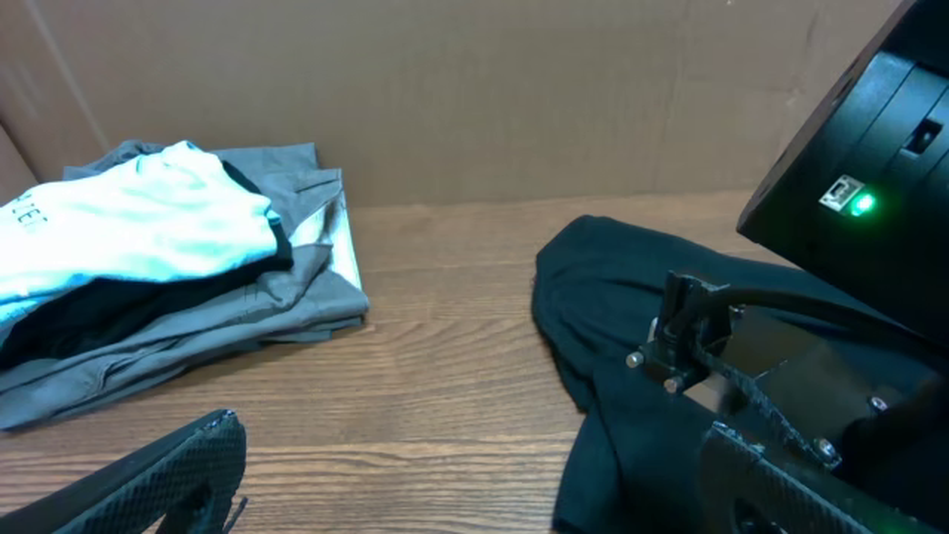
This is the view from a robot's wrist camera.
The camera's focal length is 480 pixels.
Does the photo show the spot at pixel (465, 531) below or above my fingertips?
The spot at pixel (465, 531) appears below the fingertips in the photo.

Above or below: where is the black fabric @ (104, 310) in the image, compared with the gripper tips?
The black fabric @ (104, 310) appears above the gripper tips in the image.

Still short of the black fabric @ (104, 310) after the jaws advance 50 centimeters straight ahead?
no

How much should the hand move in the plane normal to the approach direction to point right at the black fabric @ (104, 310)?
Move 24.9 centimeters to the left and 9.4 centimeters down.

